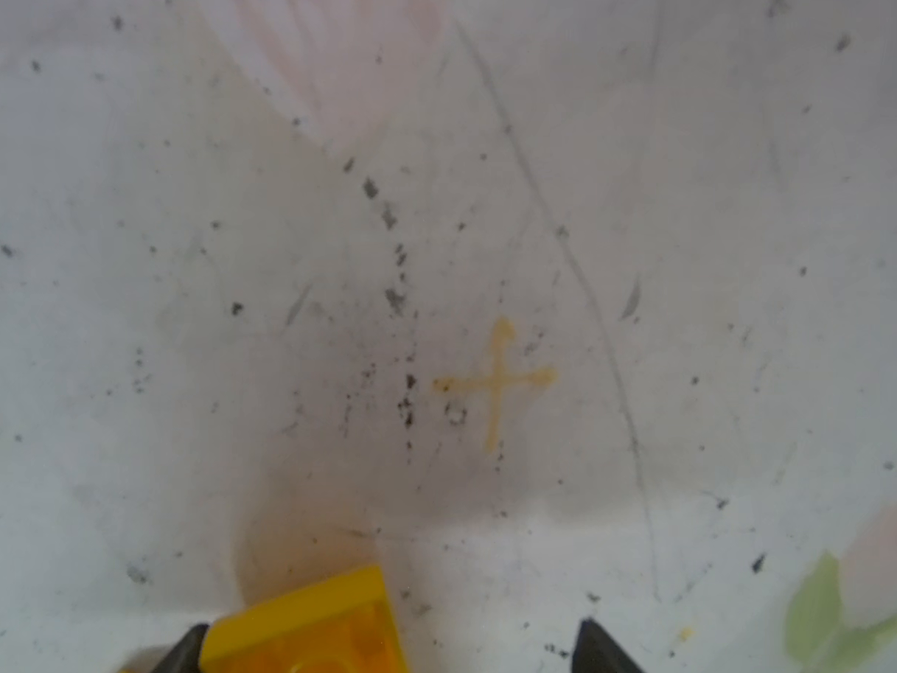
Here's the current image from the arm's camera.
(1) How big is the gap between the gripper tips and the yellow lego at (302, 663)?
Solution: 21 millimeters
